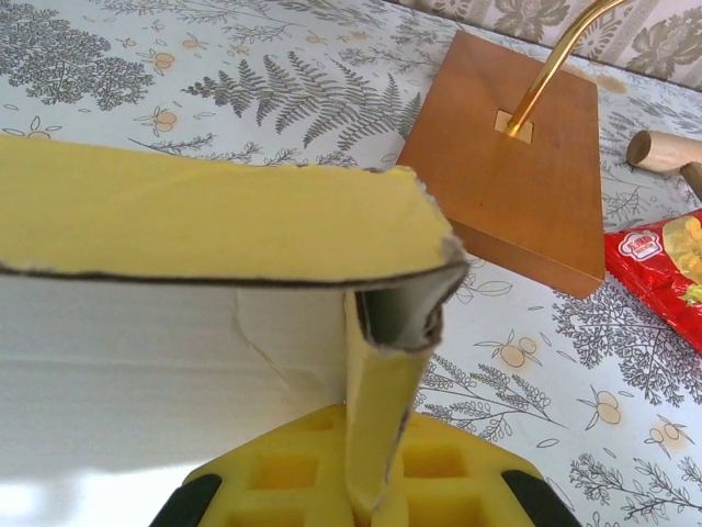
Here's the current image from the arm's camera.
**Question:** In the image from the wrist camera, what shift lines the gripper up on the brown wooden block @ (520, 200)?
**Answer:** It needs 3.6 inches right and 0.2 inches up.

**Question:** In the image from the wrist camera, what shift lines the gripper up on the small wooden mallet @ (659, 153)?
**Answer:** It needs 8.4 inches right and 0.7 inches up.

**Question:** By how much, and which way, is the red-yellow packet @ (654, 258) off to the side of the gripper?
**Answer:** About 6.3 inches right.

**Question:** How far ahead of the fingertips, along the gripper's axis, is the red-yellow packet @ (654, 258)?
**Answer:** About 5.4 inches along the axis.

